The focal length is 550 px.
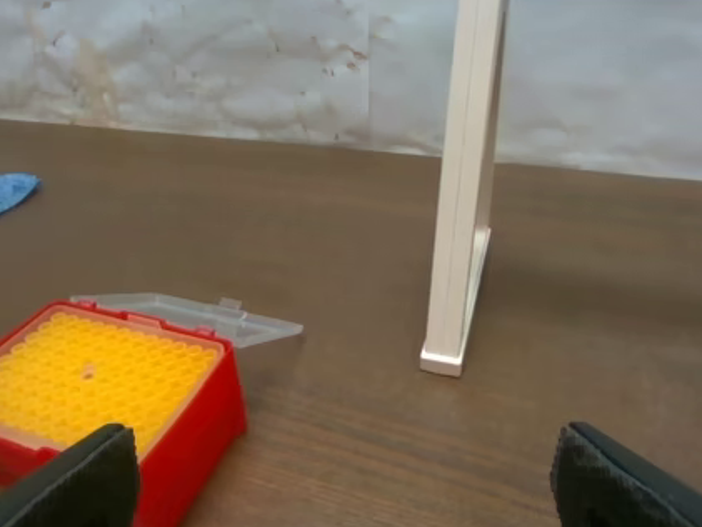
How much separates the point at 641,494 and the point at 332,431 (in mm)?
246

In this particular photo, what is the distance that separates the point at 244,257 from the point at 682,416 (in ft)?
1.072

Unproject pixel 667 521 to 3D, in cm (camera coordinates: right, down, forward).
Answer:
(3.8, 3.1, 6.6)

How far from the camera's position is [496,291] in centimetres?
40.8

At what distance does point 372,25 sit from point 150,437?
1.587 feet

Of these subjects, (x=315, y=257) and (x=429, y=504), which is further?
(x=315, y=257)

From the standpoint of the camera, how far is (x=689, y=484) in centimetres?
26.9

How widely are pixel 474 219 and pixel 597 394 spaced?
0.420ft

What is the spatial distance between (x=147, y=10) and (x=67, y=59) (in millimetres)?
154

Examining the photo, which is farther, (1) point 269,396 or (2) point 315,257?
(2) point 315,257

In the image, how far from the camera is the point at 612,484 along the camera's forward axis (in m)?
0.075

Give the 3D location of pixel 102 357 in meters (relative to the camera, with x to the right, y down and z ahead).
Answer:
(-0.128, 0.048, 0.277)

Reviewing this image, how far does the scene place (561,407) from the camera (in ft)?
1.027

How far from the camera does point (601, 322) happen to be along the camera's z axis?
1.224 feet

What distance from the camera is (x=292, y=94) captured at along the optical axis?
2.098 feet

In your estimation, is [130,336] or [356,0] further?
[356,0]

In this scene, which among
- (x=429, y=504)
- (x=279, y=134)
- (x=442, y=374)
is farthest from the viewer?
(x=279, y=134)

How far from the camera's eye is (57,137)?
0.725m

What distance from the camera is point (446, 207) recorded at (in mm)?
304

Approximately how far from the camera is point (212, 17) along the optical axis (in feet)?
2.053

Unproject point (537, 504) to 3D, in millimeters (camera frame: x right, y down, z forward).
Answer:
(90, 116, 263)

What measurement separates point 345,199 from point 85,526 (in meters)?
0.467

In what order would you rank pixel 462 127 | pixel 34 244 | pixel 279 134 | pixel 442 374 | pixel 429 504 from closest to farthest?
1. pixel 429 504
2. pixel 462 127
3. pixel 442 374
4. pixel 34 244
5. pixel 279 134
